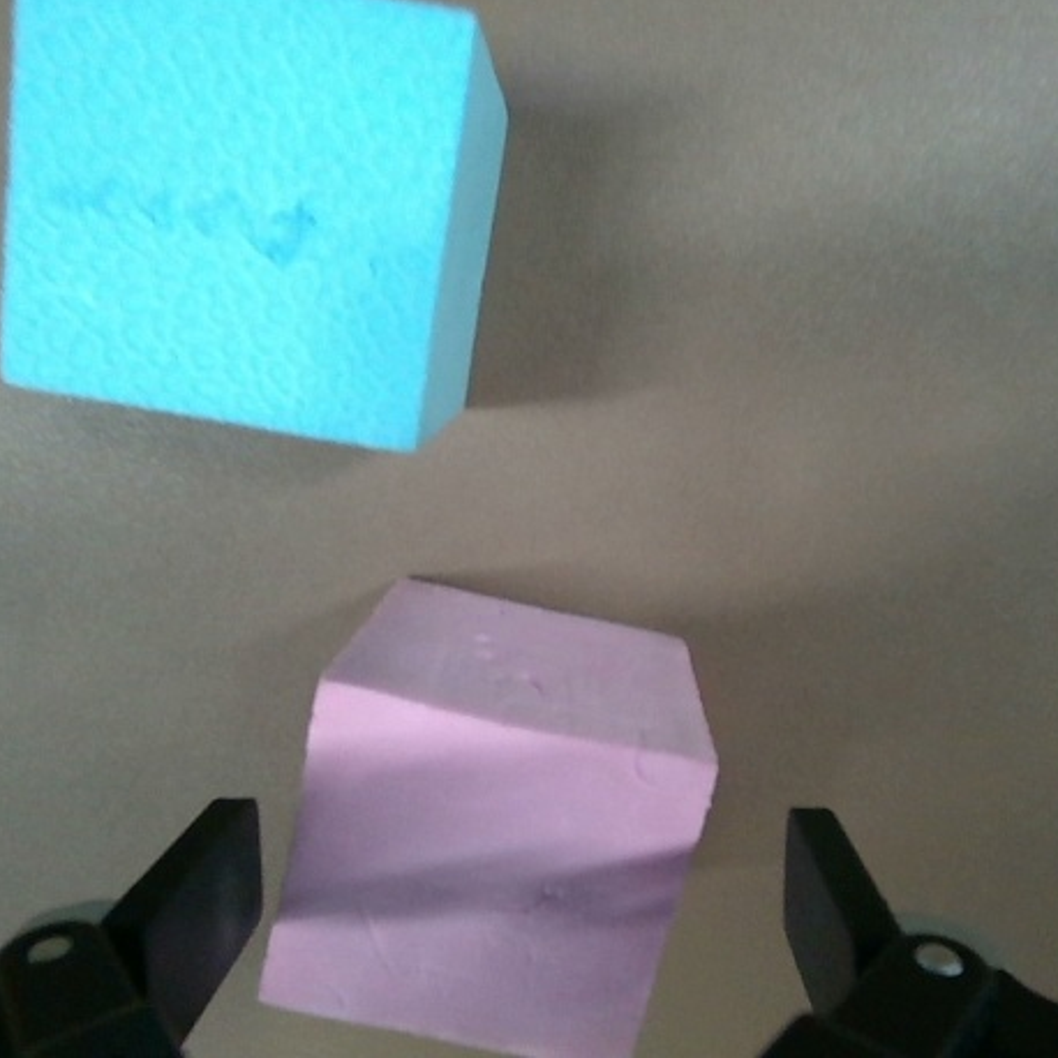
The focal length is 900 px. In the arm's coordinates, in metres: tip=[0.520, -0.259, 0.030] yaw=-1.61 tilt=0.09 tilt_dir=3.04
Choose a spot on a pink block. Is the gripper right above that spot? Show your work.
Pink block: pixel (490, 839)
Spot straight below the gripper: (523, 852)
Offset right in the image: about -0.003 m
Offset up in the image: about 0.015 m
Image right, in the arm's axes = (cos(yaw), sin(yaw)) = (cos(-1.61), sin(-1.61)) = (-0.039, -0.999)
Image up, in the arm's axes = (-sin(yaw), cos(yaw)) = (0.999, -0.039)
Move = offset right * image right + offset up * image up = -0.003 * (-0.039, -0.999) + 0.015 * (0.999, -0.039) = (0.015, 0.002) m
New position = tip + move = (0.520, -0.259) + (0.015, 0.002) = (0.535, -0.257) m
Distance to move = sqrt(0.015^2 + 0.002^2) = 0.015 m
Lined up (within 0.02 m)? 0.015 < 0.02, so yes
